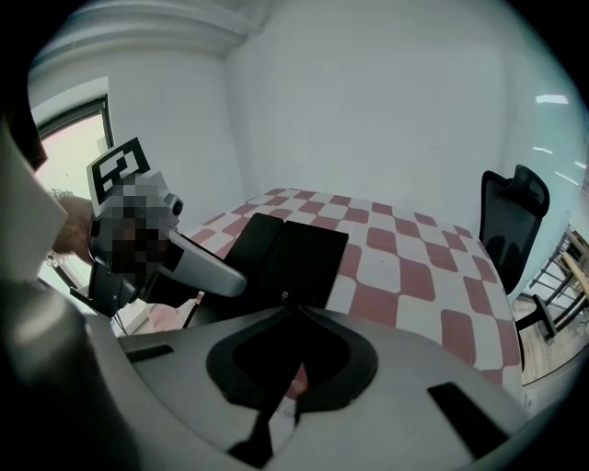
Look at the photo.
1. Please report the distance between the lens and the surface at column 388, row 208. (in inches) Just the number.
15
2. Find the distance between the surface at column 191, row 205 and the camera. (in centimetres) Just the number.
59
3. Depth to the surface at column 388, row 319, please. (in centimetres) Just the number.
14
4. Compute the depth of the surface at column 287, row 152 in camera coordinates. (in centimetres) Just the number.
52
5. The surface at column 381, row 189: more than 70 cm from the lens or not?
no
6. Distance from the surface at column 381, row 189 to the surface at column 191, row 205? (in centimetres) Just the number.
83
